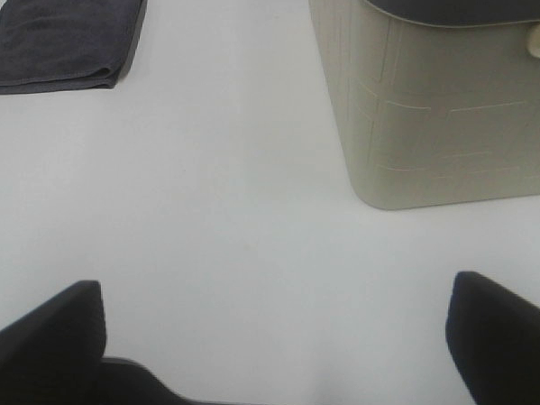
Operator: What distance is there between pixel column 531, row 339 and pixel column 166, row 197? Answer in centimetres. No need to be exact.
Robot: 35
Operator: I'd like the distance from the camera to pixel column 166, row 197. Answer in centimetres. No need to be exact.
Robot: 41
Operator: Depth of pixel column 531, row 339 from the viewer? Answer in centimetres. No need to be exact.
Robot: 9
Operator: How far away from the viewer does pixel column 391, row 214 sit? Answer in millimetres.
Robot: 388
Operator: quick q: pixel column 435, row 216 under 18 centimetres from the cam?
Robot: no
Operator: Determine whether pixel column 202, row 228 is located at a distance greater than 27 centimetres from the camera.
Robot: yes
